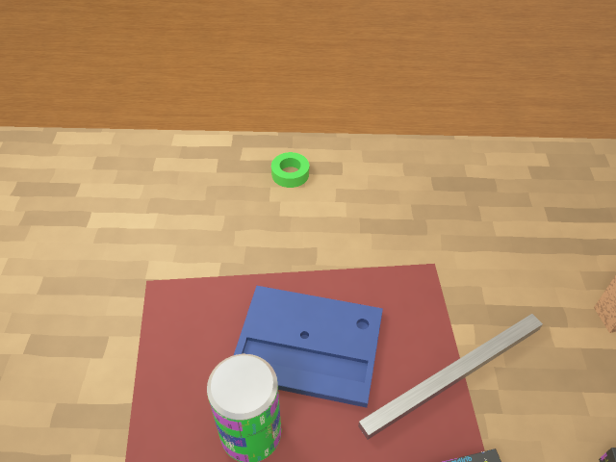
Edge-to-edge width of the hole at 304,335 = 0.011 m
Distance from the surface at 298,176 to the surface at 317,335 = 0.263 m
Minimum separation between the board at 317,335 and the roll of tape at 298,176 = 0.188 m
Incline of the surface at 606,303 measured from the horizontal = 90 deg
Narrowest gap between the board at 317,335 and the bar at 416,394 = 0.012 m
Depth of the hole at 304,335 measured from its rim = 0.009 m
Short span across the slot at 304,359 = 0.028 m
